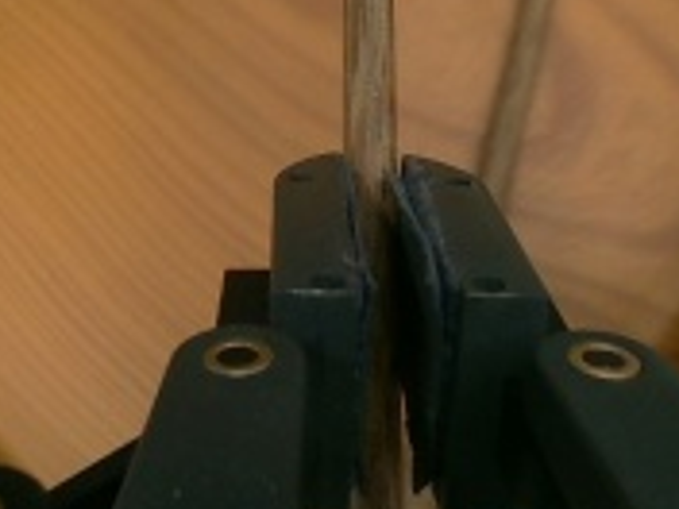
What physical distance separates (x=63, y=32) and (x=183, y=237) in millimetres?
55

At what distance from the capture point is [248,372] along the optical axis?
70mm

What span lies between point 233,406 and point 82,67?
12.9 cm

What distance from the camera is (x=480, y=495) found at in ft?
0.270

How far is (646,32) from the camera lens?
0.176 metres

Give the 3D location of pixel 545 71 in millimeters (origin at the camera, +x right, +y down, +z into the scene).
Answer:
(43, -38, 174)

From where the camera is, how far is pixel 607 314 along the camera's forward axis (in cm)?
15.9

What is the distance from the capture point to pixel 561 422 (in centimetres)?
6.7

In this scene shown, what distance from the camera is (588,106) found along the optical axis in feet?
0.562

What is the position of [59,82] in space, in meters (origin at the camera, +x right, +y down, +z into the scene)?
(-0.059, -0.036, 0.173)

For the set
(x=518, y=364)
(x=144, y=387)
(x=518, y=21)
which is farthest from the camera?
(x=518, y=21)

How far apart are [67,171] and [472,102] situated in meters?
0.084

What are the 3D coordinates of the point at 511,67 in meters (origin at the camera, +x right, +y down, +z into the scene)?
(0.036, -0.039, 0.174)

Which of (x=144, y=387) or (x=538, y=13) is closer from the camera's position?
(x=144, y=387)

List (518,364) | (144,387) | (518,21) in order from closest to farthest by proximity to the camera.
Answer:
(518,364), (144,387), (518,21)

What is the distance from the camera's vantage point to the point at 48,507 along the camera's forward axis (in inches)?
2.45

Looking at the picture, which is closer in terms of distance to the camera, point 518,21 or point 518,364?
point 518,364

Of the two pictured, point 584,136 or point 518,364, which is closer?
point 518,364

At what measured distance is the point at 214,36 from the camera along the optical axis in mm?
176

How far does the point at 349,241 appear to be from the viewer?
0.086 m

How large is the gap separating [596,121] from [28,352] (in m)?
0.120

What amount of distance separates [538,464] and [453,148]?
103 mm

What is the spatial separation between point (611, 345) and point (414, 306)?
0.83 inches
